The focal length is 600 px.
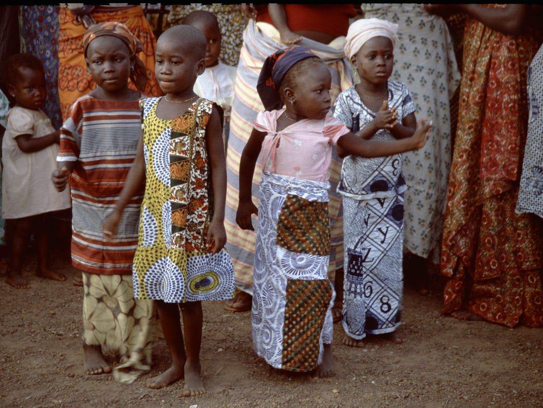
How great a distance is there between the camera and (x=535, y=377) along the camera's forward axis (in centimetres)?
324

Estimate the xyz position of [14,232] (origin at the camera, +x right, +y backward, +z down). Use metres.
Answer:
(-2.03, -4.70, 0.23)

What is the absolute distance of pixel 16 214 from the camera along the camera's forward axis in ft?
15.3

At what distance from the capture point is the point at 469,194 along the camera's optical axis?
417 cm

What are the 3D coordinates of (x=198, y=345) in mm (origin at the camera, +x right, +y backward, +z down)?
(-357, -2936, 695)

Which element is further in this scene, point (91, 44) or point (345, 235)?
point (345, 235)

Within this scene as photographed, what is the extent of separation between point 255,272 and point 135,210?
71 centimetres

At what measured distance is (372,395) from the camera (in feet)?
9.64

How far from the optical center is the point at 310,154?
2990mm

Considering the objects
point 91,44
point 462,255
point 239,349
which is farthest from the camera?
point 462,255

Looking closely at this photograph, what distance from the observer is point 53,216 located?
5166 millimetres

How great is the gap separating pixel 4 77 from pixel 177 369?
3.35 meters

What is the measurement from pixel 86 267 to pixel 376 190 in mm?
1692

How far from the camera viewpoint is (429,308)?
4.36 meters

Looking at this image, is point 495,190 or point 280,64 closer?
point 280,64

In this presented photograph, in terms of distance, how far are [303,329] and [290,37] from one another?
1.87 meters

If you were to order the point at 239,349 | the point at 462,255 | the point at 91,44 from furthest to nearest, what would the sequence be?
the point at 462,255 > the point at 239,349 > the point at 91,44

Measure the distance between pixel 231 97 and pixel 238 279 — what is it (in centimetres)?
144

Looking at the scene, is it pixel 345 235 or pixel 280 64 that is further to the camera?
pixel 345 235

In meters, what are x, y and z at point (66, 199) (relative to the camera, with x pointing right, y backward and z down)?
(-1.65, -4.78, -0.04)

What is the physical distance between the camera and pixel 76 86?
461 cm

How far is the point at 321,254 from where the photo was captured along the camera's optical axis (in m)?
3.00

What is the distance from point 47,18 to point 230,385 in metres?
3.52
